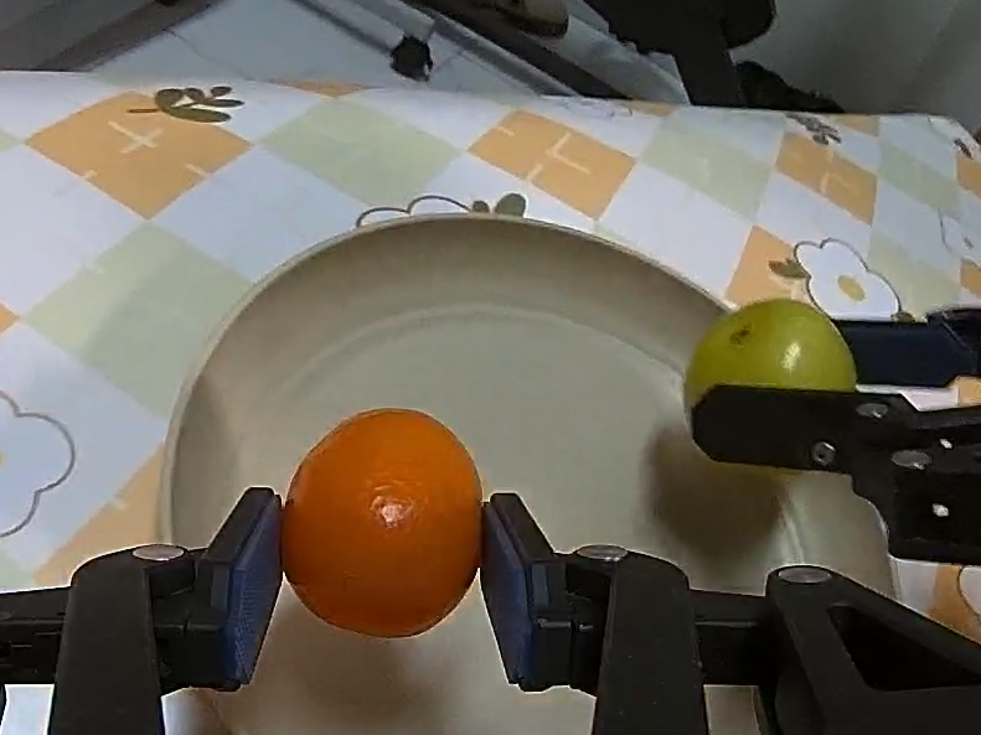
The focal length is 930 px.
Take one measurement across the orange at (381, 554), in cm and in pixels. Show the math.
Actual span ≈ 3.8 cm
Opposite edges: (381, 409), (381, 636)
Span in pixels = 636 - 409 = 227 px
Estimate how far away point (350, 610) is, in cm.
14.3
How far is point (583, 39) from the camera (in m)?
1.409
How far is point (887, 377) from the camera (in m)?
0.228
